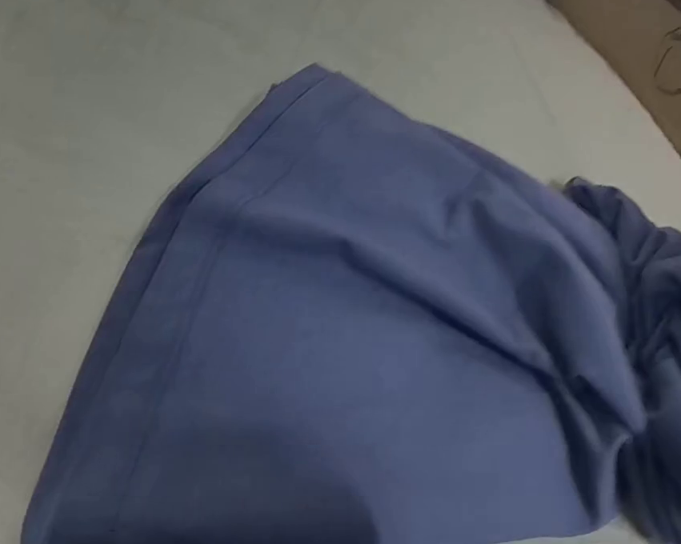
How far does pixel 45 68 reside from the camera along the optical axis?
19.9 cm

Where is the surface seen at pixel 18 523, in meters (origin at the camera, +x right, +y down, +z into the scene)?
(-0.087, 0.069, 0.090)

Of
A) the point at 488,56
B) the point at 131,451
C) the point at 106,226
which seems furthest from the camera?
the point at 488,56

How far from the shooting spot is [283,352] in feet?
0.461

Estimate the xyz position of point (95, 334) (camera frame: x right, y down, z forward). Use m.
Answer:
(-0.078, 0.019, 0.131)

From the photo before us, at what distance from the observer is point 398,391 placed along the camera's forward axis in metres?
0.149

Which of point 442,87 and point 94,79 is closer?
point 94,79

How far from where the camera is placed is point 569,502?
0.495 feet

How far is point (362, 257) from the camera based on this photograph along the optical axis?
0.167 metres

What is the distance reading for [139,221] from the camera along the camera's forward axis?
16.3 cm

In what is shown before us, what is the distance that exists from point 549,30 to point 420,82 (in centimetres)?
54.5

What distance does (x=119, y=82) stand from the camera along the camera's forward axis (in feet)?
0.681

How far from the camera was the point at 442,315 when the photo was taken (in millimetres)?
173

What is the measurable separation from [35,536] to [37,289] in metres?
0.084

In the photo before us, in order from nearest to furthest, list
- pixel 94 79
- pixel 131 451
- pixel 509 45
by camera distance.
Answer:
pixel 131 451
pixel 94 79
pixel 509 45

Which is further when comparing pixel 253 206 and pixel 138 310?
pixel 253 206

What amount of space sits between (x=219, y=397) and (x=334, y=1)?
36.6cm

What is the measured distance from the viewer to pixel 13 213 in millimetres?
144

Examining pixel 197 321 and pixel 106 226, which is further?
pixel 106 226

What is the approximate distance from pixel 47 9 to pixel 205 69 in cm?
13.6

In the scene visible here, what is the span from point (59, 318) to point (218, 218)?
65 millimetres

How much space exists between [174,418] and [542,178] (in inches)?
11.18

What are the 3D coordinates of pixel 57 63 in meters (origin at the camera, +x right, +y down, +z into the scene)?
(-0.146, -0.124, 0.204)
